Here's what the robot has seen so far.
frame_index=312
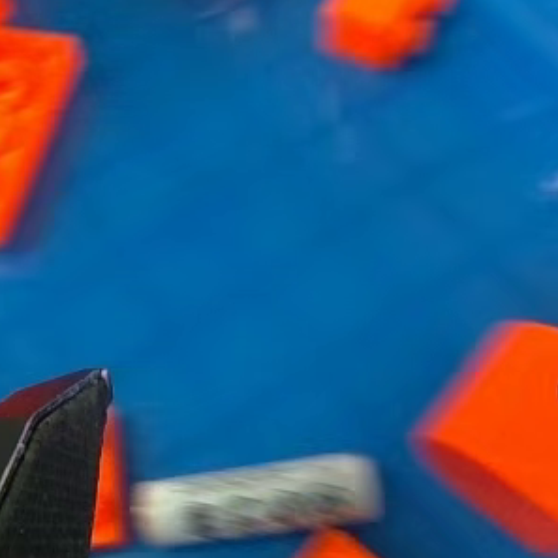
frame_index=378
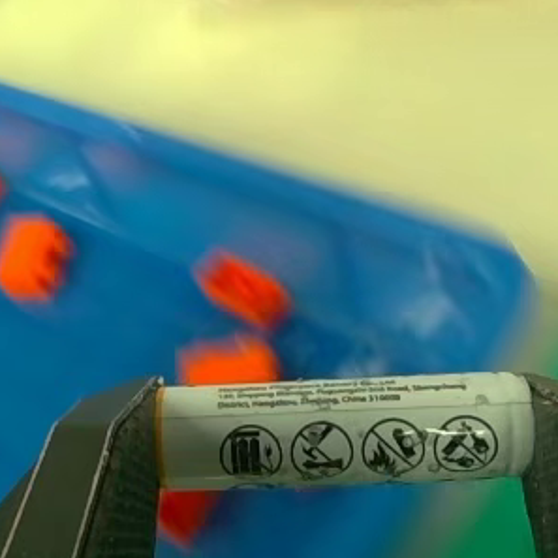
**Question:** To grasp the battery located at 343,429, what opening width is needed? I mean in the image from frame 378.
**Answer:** 1.3 cm

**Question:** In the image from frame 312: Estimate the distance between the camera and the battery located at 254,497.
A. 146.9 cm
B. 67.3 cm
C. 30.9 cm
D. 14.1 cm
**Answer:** D

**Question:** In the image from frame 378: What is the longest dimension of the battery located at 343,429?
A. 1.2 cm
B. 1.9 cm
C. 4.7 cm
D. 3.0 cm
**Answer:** C

